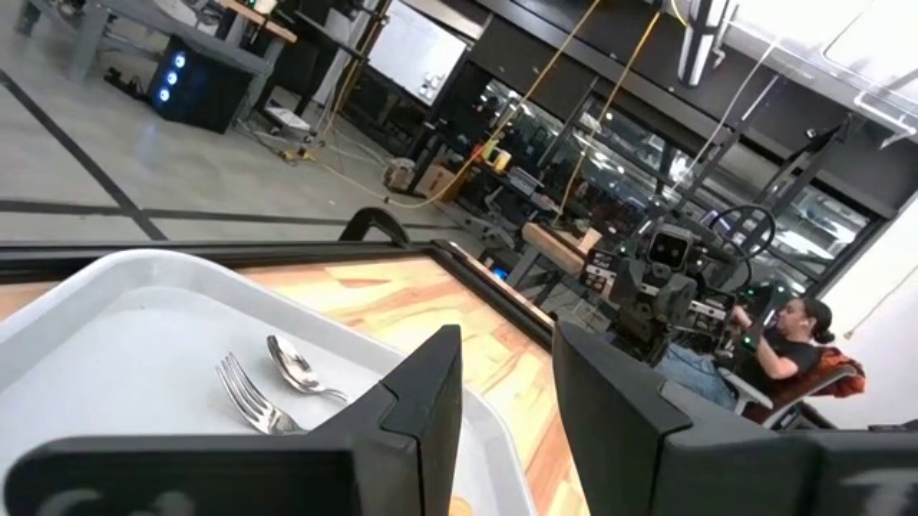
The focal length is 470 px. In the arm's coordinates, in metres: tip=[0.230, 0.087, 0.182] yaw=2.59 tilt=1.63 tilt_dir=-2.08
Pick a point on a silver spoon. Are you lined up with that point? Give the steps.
Silver spoon: at (297, 373)
Where the gripper would land, going straight down: below the image
Gap right in the image ≈ -0.041 m
Gap up in the image ≈ 0.224 m
Image right, in the arm's axes = (cos(yaw), sin(yaw)) = (cos(2.59), sin(2.59)) = (-0.852, 0.524)
Image up, in the arm's axes = (-sin(yaw), cos(yaw)) = (-0.524, -0.852)
Move = gap right * image right + gap up * image up = -0.041 * (-0.852, 0.524) + 0.224 * (-0.524, -0.852) = (-0.082, -0.212) m
New position = tip + move = (0.230, 0.087) + (-0.082, -0.212) = (0.148, -0.125) m
Length of the move = sqrt((-0.082)^2 + (-0.212)^2) = 0.227 m
Lined up (within 0.02 m)? 0.227 >= 0.02, so no
